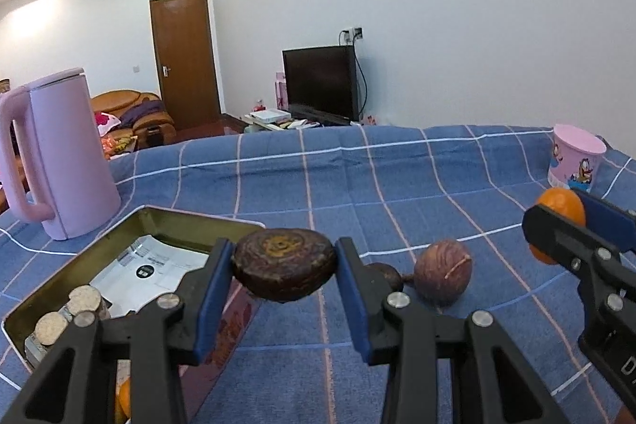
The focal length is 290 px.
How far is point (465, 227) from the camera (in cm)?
26.4
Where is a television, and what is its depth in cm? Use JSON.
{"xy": [321, 77], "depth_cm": 176.9}
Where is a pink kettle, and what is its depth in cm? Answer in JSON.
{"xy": [71, 182], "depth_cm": 30.2}
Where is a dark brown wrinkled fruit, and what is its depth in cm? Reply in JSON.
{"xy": [282, 266], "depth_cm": 10.2}
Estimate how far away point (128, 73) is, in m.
3.532
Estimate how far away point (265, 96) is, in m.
2.971
